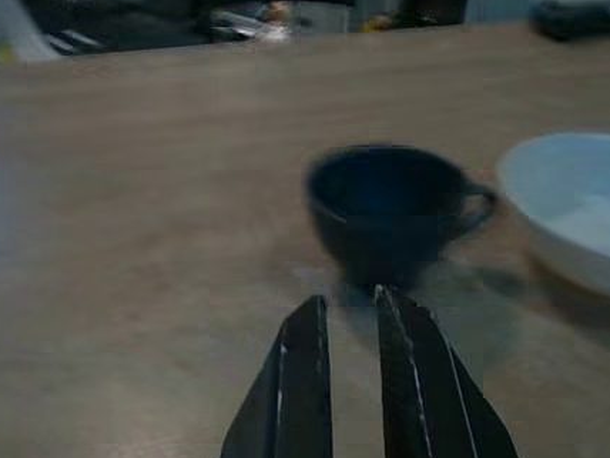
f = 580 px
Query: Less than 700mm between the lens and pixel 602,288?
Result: Yes.
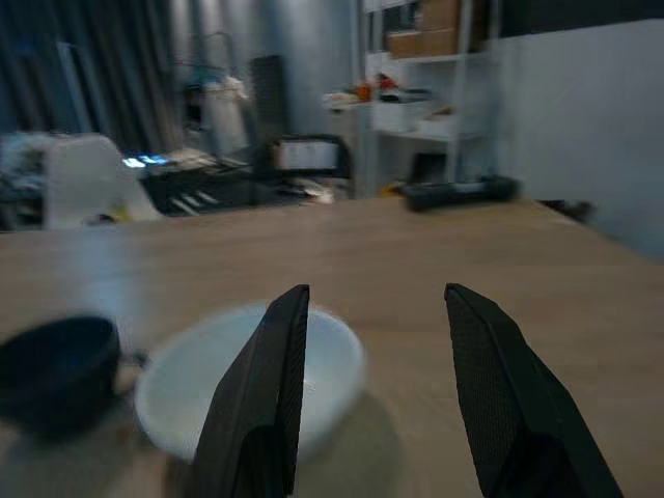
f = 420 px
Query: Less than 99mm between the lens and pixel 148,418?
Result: No.
